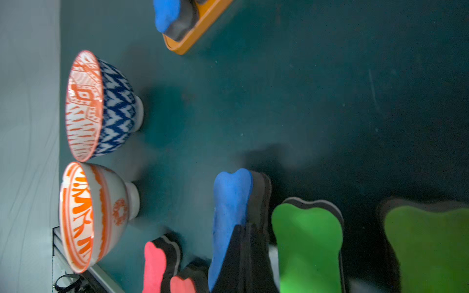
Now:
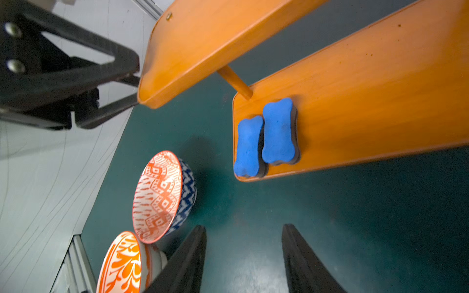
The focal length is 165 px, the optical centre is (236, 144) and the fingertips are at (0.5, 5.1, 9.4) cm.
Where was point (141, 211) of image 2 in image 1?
[81, 142]
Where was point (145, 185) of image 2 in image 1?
[77, 116]
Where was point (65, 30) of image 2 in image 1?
out of view
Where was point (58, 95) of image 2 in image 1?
out of view
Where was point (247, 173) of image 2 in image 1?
[171, 20]
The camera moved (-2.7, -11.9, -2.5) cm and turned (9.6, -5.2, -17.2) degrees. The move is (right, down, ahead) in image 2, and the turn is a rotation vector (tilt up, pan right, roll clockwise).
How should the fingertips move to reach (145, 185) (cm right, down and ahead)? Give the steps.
In image 1: (77, 116)
Lens distortion: small
Without the rotation = (77, 116) rotated by (-9.6, 5.2, 17.2) degrees = (118, 106)
Disparity in y = 106 − 185 = -79 px
Pixels from centre = 106 − 144 = -38 px
Depth = (focal length × move down − pixels from centre × move ahead) / disparity = (165 × (-11.9) − (-38) × (-2.5)) / (-79) = (-1963.5 − 95) / (-79) = -2058.5 / (-79) = 26.1 cm
Right of the camera ≈ -14.6 cm
Down from the camera ≈ 6.2 cm
From the fingertips = (right, down, depth) − fingertips = (-14.6, 6.2, 26.1) − (0.5, 5.1, 9.4) = (-15.1, 1.1, 16.7) cm
Between the fingers? no
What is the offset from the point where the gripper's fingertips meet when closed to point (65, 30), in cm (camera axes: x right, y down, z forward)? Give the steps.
In image 1: out of view, so can't triangulate
Depth ≈ 10.6 cm
Right of the camera ≈ -11.1 cm
Down from the camera ≈ -6.9 cm
From the fingertips = (right, down, depth) − fingertips = (-11.1, -6.9, 10.6) − (0.5, 5.1, 9.4) = (-11.6, -12.0, 1.2) cm
Between the fingers? no
